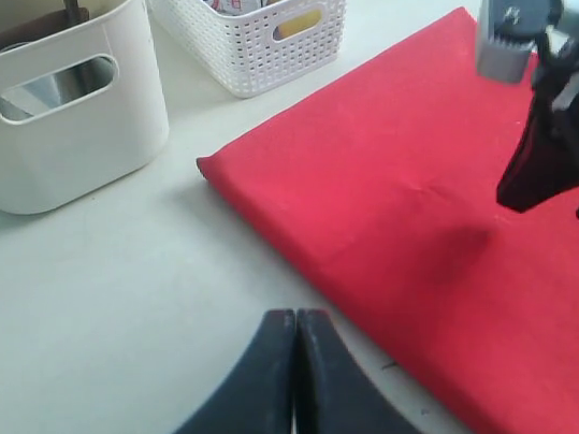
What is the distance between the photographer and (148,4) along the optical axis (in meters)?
0.584

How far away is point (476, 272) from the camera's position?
1.187ft

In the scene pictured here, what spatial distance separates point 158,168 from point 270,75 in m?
0.139

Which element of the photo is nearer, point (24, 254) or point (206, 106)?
point (24, 254)

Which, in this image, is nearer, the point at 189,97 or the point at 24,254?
the point at 24,254

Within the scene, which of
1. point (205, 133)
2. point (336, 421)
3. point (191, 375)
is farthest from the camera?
point (205, 133)

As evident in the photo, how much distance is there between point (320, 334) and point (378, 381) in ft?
0.780

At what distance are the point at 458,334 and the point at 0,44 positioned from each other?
15.56 inches

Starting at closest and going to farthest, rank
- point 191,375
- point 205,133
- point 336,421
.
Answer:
point 336,421 → point 191,375 → point 205,133

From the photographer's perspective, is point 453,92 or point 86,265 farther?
point 453,92

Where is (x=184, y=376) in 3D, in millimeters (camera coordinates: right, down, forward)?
(-64, 98, 328)

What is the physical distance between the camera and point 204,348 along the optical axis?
13.37 inches

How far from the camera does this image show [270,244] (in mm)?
391

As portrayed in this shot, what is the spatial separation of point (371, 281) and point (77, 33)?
244 millimetres

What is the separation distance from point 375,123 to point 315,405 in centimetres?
40.3

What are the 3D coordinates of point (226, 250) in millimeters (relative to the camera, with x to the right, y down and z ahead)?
(-46, 25, 388)

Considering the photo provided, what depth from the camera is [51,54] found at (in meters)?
0.323

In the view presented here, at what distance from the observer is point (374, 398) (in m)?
0.081

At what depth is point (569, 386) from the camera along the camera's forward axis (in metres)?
0.310

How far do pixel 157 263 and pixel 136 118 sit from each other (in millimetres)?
113

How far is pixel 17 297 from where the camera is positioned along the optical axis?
0.370 metres

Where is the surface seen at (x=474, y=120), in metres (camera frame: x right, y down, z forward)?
(0.160, -0.083, 0.457)

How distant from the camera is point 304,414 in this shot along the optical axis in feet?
0.313
